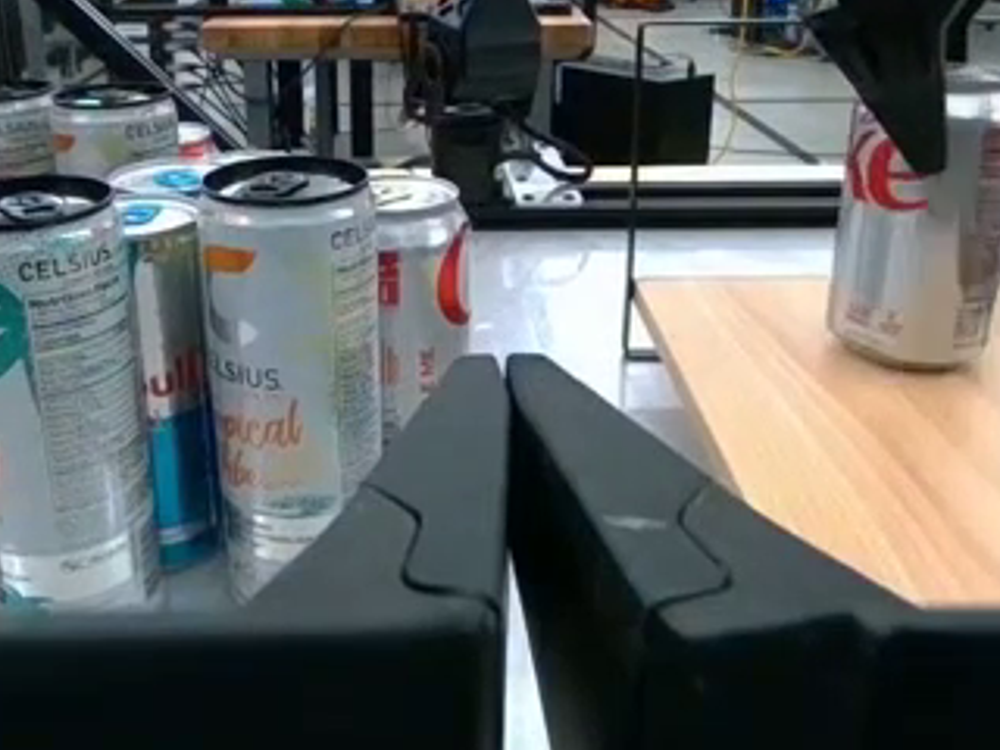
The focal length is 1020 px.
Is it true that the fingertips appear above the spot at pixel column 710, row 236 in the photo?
No.
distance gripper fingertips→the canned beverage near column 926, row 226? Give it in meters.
The canned beverage near column 926, row 226 is 0.37 m away.
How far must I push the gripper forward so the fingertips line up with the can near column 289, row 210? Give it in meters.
0.20 m more.
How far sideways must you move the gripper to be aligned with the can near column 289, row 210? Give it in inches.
About 2 in left.
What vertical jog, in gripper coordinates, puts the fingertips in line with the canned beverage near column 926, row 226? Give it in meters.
The gripper should go 0.08 m down.
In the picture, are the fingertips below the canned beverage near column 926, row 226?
Yes.
